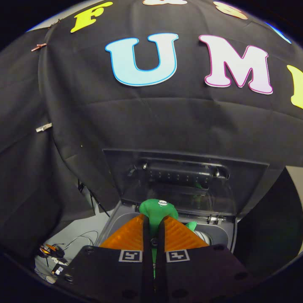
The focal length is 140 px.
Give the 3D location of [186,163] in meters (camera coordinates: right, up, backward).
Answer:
(0.077, -0.030, -0.296)

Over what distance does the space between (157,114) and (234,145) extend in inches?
16.99

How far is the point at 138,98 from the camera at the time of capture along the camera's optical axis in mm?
590

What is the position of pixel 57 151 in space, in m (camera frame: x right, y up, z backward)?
(-0.656, 0.006, -0.798)

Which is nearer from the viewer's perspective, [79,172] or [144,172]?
[144,172]

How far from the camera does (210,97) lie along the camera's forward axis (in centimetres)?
52.6

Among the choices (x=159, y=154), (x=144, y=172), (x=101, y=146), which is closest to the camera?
(x=159, y=154)

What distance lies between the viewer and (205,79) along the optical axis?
486mm

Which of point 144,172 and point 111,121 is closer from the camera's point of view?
point 144,172

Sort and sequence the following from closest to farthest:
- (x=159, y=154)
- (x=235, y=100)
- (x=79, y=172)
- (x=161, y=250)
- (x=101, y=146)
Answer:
(x=161, y=250)
(x=159, y=154)
(x=235, y=100)
(x=101, y=146)
(x=79, y=172)

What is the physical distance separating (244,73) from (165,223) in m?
0.698

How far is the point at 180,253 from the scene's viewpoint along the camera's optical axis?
60 mm

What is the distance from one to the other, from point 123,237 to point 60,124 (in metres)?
0.876

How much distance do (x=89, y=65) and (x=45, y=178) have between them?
0.875 meters

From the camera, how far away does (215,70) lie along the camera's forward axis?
45.0cm

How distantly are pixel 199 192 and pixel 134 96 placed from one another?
52.7 cm

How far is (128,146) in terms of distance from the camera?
750 millimetres

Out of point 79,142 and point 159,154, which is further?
point 79,142

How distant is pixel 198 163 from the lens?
288mm

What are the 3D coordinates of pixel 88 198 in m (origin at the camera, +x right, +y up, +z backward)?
(-0.611, -0.515, -1.160)

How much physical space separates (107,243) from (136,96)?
630 millimetres

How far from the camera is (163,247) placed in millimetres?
74

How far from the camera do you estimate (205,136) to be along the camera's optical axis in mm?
633
